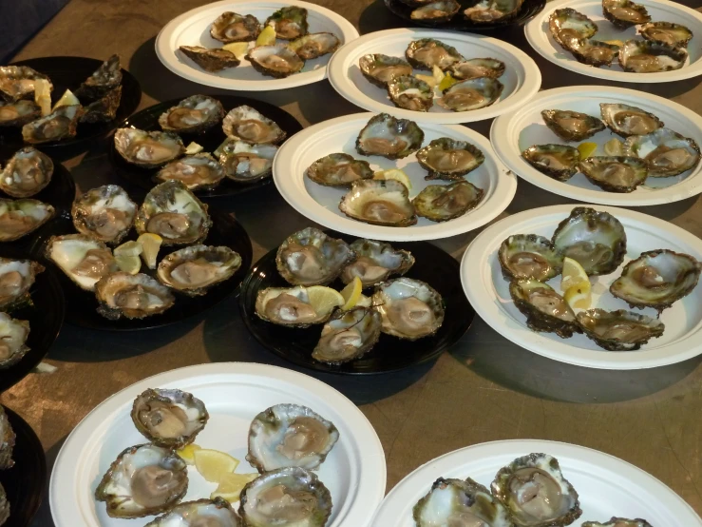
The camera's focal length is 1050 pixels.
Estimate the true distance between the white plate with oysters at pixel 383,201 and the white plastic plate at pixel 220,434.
Approx. 30.3cm.
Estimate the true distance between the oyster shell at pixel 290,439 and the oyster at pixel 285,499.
Approx. 5.1cm.
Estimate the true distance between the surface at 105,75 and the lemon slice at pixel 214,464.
Approx. 54.4cm.
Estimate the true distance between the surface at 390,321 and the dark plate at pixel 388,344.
Approx. 2.3cm.
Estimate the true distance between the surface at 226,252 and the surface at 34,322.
Approx. 17.2cm.
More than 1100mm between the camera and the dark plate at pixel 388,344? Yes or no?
No.
